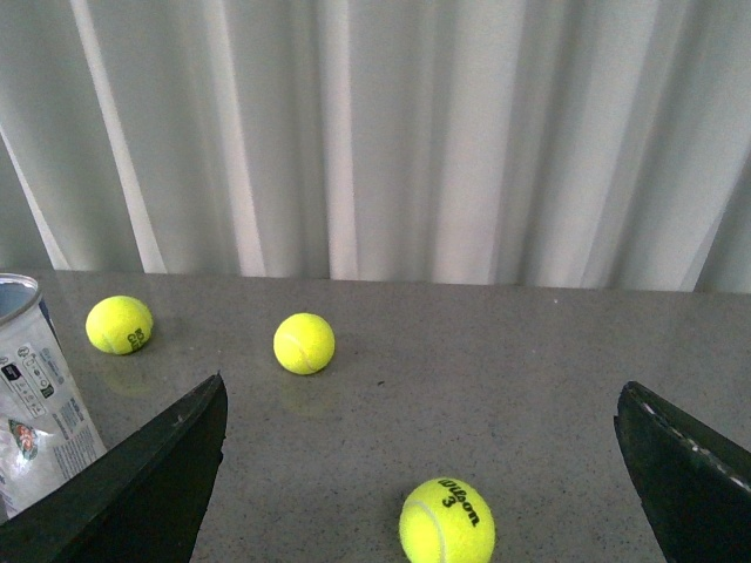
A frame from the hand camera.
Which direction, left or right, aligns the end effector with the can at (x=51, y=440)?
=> Left, I think.
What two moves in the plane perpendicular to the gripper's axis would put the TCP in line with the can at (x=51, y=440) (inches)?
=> You'd move 8.2 inches left and 6.1 inches down.
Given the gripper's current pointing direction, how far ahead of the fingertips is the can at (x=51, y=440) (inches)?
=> Approx. 4.9 inches.
